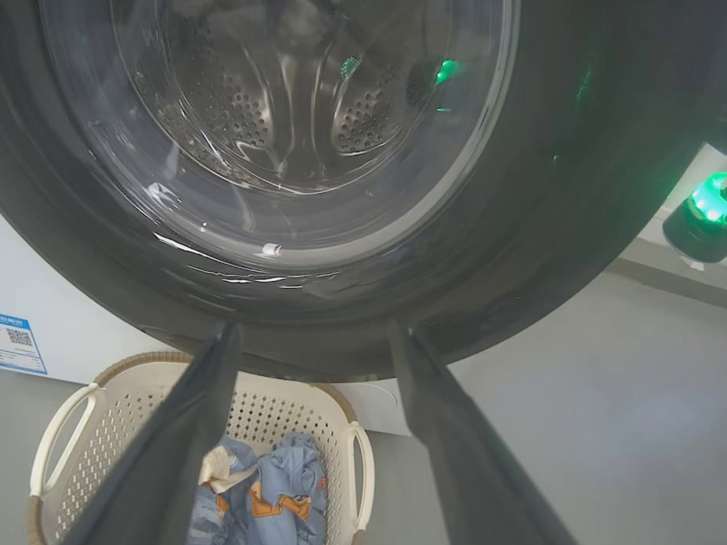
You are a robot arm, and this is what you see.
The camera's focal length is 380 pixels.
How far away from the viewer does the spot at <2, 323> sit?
approximately 38.8 cm

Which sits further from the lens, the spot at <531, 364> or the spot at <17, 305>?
the spot at <531, 364>

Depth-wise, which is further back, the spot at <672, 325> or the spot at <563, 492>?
the spot at <672, 325>

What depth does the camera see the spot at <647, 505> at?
approximately 65.3 cm

